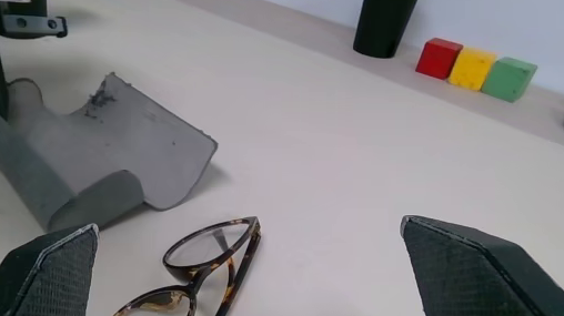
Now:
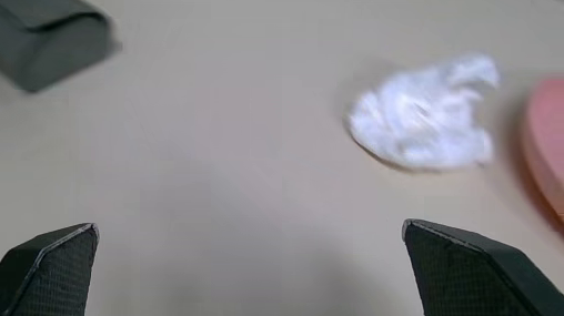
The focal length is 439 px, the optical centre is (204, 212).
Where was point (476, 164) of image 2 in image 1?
out of view
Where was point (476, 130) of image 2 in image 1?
out of view
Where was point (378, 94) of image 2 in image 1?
hidden
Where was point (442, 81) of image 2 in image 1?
out of view
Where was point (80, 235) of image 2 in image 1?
on the gripper
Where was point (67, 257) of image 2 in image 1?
on the gripper
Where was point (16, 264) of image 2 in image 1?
on the gripper
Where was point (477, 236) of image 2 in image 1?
on the gripper
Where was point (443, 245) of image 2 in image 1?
on the gripper
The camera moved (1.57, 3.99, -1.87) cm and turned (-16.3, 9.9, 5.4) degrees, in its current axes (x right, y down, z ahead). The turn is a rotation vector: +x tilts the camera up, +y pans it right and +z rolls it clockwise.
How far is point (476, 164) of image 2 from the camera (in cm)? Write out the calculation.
In image 1: out of view, so can't triangulate
Depth: about 24.4 cm
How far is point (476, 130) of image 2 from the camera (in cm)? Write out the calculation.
In image 1: out of view, so can't triangulate
Depth: about 23.4 cm
